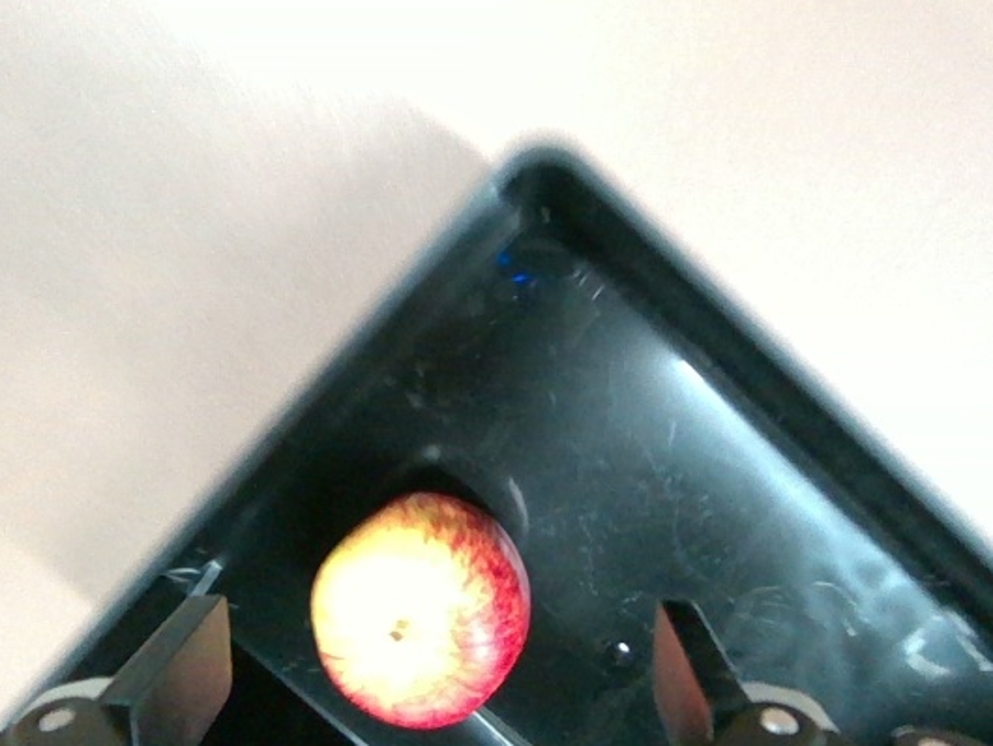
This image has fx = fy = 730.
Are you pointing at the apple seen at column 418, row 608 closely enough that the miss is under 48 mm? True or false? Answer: true
